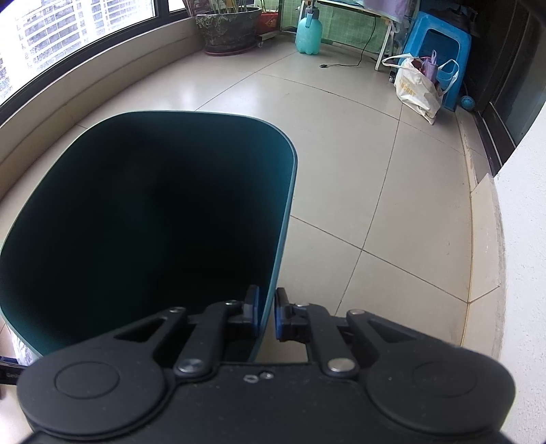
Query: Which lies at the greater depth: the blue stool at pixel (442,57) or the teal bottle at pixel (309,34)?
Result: Farther: the teal bottle
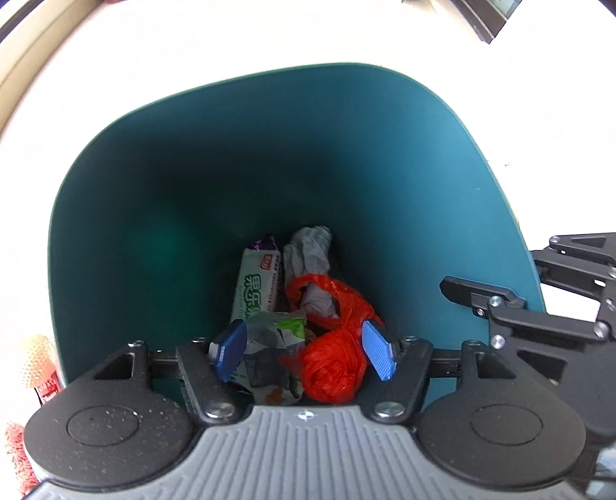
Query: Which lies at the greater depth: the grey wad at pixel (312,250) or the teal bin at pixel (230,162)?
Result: Farther: the grey wad
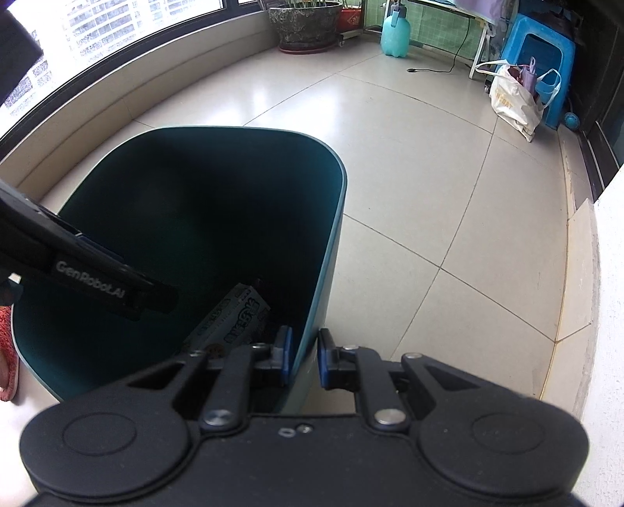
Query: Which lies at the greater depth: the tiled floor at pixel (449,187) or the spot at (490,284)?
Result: Farther: the tiled floor at pixel (449,187)
